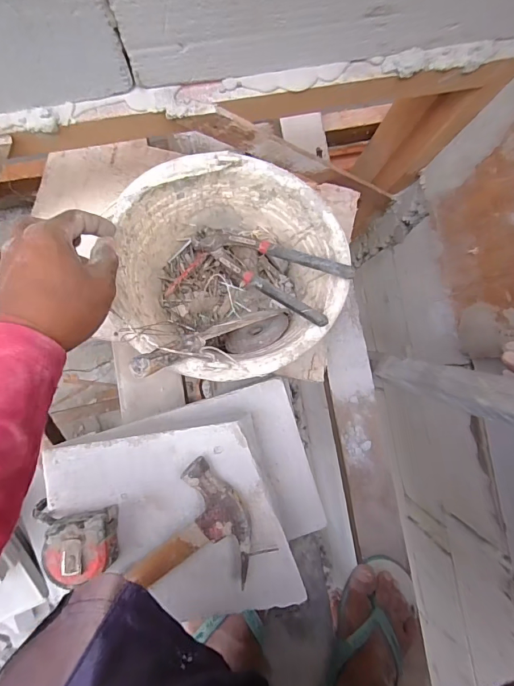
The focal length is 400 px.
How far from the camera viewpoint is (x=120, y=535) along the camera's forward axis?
0.422 meters

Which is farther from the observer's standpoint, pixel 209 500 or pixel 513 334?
pixel 513 334

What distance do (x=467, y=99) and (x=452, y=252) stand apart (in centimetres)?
20.3

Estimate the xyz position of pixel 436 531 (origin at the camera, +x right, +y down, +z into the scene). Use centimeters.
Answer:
(39.2, 41.1, 86.2)

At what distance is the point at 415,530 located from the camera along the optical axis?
97.6 centimetres

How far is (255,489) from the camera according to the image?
16.66 inches

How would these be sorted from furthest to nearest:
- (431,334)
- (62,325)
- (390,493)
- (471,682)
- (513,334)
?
(471,682)
(431,334)
(390,493)
(513,334)
(62,325)

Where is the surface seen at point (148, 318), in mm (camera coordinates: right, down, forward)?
(-125, -28, 455)

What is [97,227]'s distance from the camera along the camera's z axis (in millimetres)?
353

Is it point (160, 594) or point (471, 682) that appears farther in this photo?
point (471, 682)

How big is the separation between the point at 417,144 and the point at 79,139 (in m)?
0.463

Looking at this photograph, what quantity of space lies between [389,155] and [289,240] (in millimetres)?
321

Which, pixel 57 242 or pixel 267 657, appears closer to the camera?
pixel 57 242

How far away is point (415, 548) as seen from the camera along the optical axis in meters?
0.993

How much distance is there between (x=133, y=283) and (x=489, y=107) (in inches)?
18.42

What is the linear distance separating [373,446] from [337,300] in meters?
0.288

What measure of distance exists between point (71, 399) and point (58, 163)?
2.083m

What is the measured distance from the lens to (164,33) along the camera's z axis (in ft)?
1.033

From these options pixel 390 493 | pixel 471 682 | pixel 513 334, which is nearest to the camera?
pixel 513 334

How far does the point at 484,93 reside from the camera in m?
0.458

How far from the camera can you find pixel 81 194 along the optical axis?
57.6 centimetres

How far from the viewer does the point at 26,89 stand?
349 mm

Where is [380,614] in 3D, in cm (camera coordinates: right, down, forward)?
(16.9, 37.3, 54.4)
